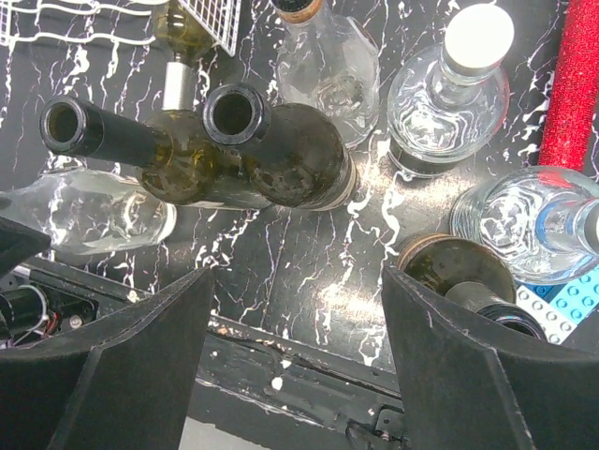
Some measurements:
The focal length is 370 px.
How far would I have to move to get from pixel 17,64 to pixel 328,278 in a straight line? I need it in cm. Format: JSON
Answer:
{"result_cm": 55.8}
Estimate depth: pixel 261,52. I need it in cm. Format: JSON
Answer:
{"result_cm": 46.1}
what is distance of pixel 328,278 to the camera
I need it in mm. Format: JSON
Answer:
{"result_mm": 447}
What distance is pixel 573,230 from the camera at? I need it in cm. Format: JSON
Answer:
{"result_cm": 19.9}
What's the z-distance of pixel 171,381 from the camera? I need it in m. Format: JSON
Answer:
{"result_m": 0.103}
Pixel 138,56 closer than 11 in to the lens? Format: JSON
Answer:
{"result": false}
